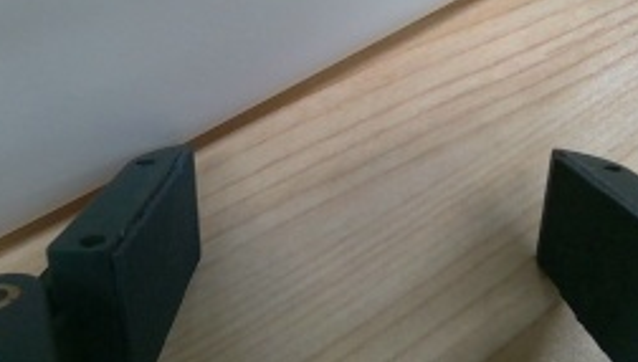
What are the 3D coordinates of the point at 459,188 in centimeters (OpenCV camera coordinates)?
(2.9, 0.1, 11.3)

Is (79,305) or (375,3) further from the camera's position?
(375,3)

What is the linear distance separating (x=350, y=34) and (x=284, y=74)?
0.64 inches

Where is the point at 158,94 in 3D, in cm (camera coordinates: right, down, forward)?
(-2.7, -1.5, 9.2)

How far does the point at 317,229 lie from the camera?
108 mm

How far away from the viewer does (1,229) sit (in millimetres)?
98

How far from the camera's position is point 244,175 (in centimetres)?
11.4

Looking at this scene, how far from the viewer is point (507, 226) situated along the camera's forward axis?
10.9 cm

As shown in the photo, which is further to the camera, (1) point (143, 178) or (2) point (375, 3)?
(2) point (375, 3)

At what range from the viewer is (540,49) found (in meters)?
0.130

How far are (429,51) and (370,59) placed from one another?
0.014 metres

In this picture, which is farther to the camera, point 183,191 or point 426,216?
point 426,216

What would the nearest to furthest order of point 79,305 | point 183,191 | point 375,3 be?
point 79,305 → point 183,191 → point 375,3

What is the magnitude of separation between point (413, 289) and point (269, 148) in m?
0.041

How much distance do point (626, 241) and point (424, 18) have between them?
80mm

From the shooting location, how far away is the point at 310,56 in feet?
0.360

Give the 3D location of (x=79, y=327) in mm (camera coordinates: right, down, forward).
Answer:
(-28, 17, 65)

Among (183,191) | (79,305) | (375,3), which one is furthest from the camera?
(375,3)

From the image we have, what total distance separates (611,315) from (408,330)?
0.114ft

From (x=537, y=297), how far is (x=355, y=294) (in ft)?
0.110

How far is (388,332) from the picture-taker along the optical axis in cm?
9.9

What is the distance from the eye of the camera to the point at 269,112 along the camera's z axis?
0.121m

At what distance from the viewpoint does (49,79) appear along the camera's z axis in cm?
7.6
